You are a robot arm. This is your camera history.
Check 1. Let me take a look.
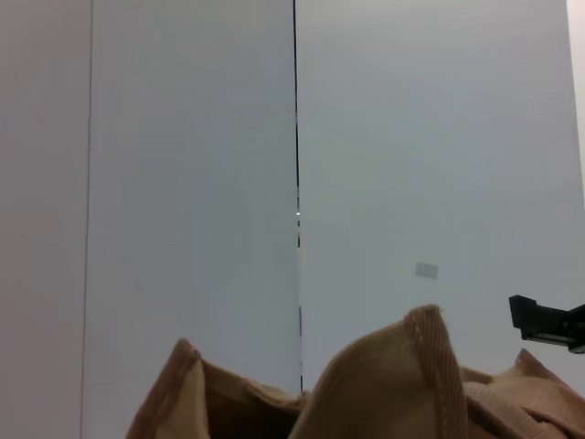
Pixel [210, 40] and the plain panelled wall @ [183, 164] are 17.8cm apart.
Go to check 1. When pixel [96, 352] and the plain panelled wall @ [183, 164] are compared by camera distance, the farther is the plain panelled wall @ [183, 164].
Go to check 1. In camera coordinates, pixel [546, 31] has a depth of 74.1cm.
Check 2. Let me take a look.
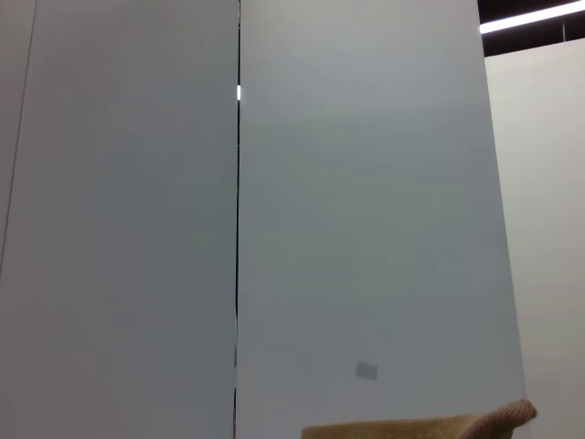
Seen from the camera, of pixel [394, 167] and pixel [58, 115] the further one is pixel [394, 167].
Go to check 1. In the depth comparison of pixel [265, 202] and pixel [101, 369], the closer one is pixel [101, 369].
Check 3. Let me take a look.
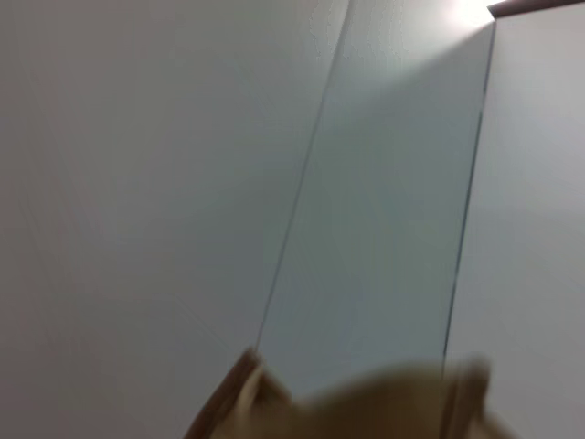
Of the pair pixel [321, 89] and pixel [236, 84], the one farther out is pixel [321, 89].
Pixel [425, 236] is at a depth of 89.5cm.
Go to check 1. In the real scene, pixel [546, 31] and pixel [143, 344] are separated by 64.1cm, point to point.
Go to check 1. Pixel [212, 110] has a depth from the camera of 71.5cm.
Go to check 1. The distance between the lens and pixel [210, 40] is 72.3cm.
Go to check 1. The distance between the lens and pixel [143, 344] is 59.2cm.
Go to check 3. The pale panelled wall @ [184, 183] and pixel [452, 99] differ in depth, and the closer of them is the pale panelled wall @ [184, 183].
